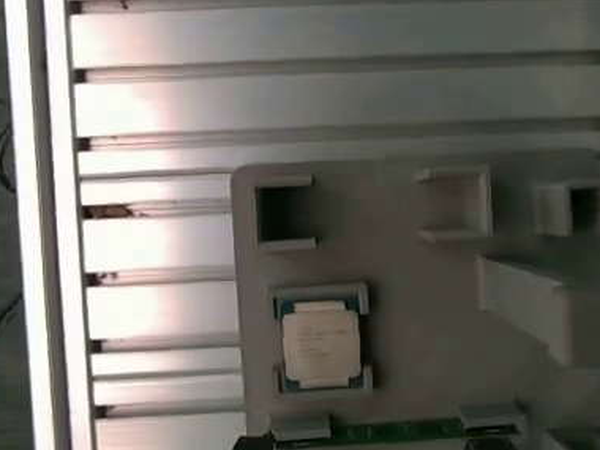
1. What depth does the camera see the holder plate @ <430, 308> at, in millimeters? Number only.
363
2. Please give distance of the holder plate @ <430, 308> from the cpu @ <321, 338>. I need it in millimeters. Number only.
67
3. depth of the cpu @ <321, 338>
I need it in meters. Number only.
0.350
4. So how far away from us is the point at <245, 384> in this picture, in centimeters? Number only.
36.7
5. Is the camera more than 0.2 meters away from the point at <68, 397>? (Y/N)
Y
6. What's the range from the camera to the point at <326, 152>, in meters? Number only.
0.365
